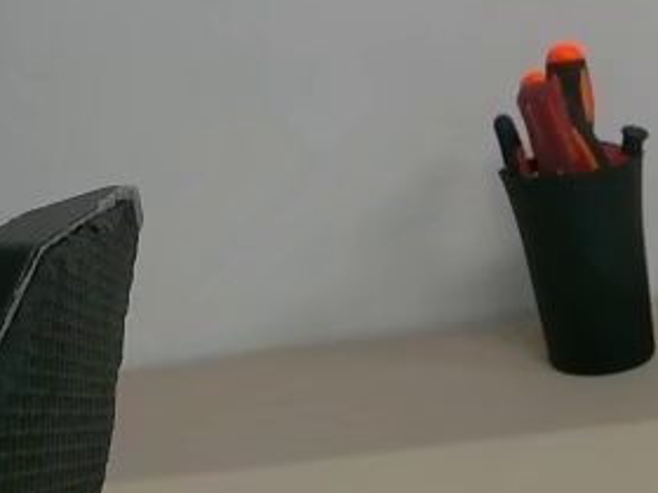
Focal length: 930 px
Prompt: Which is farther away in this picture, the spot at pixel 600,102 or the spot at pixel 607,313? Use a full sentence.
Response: Between the spot at pixel 600,102 and the spot at pixel 607,313, the object deeper in the scene is the spot at pixel 600,102.

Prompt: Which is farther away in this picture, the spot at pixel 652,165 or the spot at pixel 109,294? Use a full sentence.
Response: Between the spot at pixel 652,165 and the spot at pixel 109,294, the object deeper in the scene is the spot at pixel 652,165.

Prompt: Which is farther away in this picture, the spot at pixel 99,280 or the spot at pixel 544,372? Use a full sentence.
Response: Between the spot at pixel 99,280 and the spot at pixel 544,372, the object deeper in the scene is the spot at pixel 544,372.

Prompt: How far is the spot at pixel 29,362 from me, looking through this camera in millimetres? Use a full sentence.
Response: From where the picture was taken, the spot at pixel 29,362 is about 71 mm away.

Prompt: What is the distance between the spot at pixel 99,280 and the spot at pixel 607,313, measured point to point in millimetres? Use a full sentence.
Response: The distance of the spot at pixel 99,280 from the spot at pixel 607,313 is about 459 mm.

